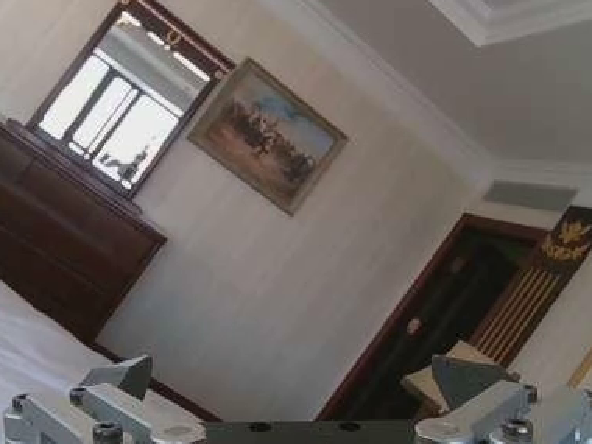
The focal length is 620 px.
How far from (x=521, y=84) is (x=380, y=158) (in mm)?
1085

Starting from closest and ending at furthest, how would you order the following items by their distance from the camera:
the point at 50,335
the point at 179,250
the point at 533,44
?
1. the point at 50,335
2. the point at 533,44
3. the point at 179,250

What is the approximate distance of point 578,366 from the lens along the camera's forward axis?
265.1 centimetres

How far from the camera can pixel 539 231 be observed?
3403 mm

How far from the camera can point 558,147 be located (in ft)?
11.271

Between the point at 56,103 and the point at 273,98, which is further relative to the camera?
the point at 273,98

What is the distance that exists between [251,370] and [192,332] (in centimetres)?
46.0

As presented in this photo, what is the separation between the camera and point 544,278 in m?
3.125

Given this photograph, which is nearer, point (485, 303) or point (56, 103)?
point (56, 103)

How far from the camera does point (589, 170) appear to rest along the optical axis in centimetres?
334.4

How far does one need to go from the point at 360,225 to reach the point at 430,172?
23.08 inches

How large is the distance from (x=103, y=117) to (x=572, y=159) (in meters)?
2.599

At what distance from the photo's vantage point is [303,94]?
374.3 cm

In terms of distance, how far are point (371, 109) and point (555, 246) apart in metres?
1.372

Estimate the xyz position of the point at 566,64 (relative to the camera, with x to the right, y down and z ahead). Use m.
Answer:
(1.138, -0.665, 2.660)

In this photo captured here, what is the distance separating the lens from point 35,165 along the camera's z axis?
290.0 cm

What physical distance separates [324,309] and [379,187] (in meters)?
0.853

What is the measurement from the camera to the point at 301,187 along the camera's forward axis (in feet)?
12.484

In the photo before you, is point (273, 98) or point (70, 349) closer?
point (70, 349)

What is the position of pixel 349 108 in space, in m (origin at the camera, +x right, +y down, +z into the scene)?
(0.329, -0.705, 3.843)

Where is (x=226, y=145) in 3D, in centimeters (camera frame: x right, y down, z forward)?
(-41.4, -45.3, 363.5)

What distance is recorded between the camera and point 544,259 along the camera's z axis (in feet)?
10.498

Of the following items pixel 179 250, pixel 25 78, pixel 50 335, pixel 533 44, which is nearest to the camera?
pixel 50 335
